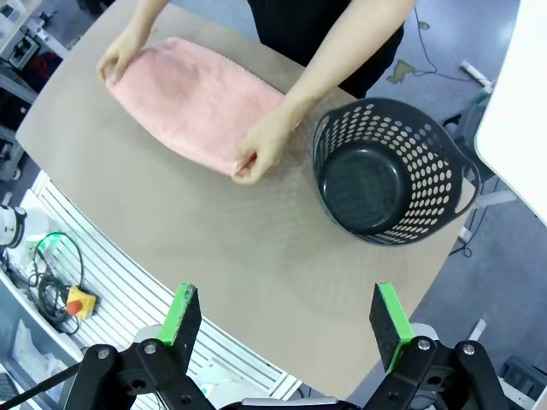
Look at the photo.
Input: How much farther from the camera is the point at x=462, y=270 than the point at x=105, y=45 (metres)?
Output: Along the optical axis, the point at x=462, y=270 is offset behind the point at x=105, y=45 by 0.76m.
Input: Give me the depth of the point at x=166, y=235. Use metres.
Output: The distance from the camera to the point at x=166, y=235 comes out to 0.66m.
Input: In terms of depth, which comes first from the camera: the point at x=58, y=17 or the point at x=477, y=238?
Output: Comparing the point at x=58, y=17 with the point at x=477, y=238, the nearer to the camera is the point at x=477, y=238.
Input: dist the point at x=459, y=254 to the point at x=532, y=141 (metres)?
Output: The point at x=532, y=141 lies at a distance from the point at x=459, y=254 of about 0.99m.
Input: How far away does the point at x=532, y=141 sit from the point where this was shot (metres)?
Output: The point at x=532, y=141 lies at roughly 0.65m from the camera.
Input: Please report the distance between the lens and the point at x=459, y=254. Use metres.
Output: The range from the camera to the point at x=459, y=254 is 1.50m.
Input: What is the distance between the point at x=462, y=270 and the point at x=477, y=238, measured point to point (metres)?
Output: The vector from the point at x=462, y=270 to the point at x=477, y=238 has a length of 0.20m.
